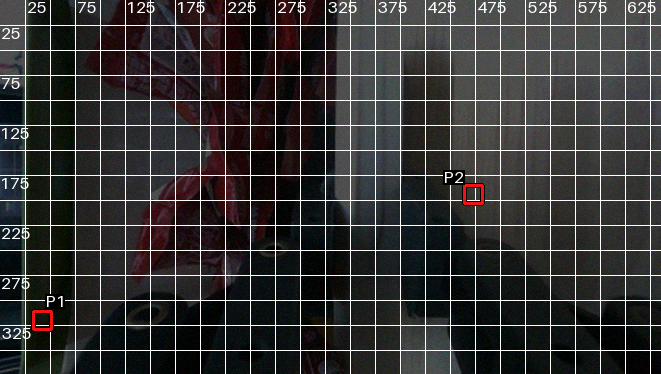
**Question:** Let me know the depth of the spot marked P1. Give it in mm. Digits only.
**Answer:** 128

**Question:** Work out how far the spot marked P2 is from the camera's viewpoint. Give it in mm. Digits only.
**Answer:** 121

